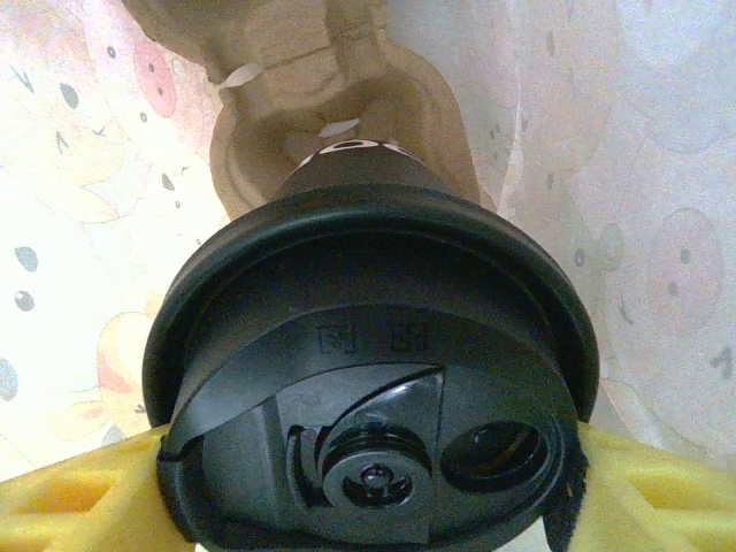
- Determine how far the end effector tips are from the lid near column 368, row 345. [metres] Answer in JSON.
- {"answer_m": 0.037}
